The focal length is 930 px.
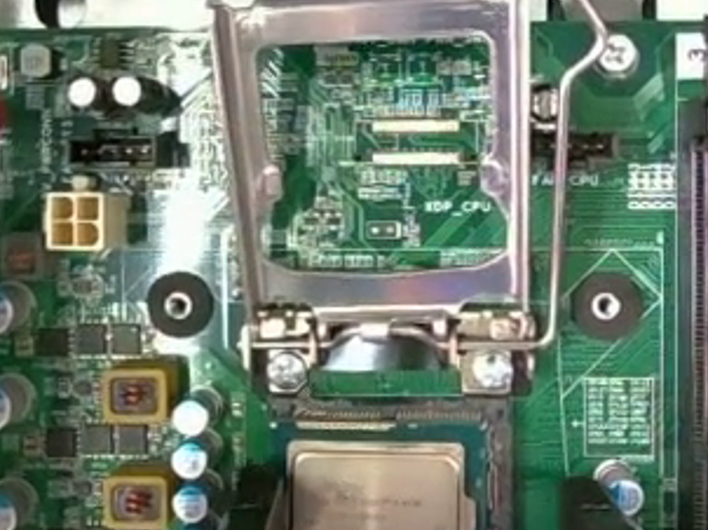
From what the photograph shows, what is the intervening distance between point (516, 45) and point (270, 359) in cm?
6.9

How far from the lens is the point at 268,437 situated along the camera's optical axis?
0.168 meters

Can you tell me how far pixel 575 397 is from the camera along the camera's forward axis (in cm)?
16.3

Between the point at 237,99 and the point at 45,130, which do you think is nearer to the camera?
the point at 237,99

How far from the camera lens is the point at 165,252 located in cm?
16.8

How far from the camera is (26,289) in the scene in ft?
0.556

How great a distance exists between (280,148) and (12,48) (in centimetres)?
5.2

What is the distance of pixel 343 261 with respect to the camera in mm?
165

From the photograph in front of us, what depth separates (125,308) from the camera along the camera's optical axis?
0.554 ft

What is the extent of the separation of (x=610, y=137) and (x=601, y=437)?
5.3 cm

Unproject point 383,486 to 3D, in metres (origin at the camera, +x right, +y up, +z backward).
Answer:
(0.005, -0.038, -0.160)

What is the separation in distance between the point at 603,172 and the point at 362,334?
0.050 metres

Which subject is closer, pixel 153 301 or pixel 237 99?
pixel 237 99

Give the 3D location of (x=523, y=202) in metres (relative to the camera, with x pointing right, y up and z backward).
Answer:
(0.027, 0.010, -0.145)

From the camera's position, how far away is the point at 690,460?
161mm

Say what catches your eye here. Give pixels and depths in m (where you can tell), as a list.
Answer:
- green motherboard (650, 402): 0.162 m
- wire lever (556, 191)
- black-framed socket (491, 500): 0.163 m

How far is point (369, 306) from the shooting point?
0.527 ft
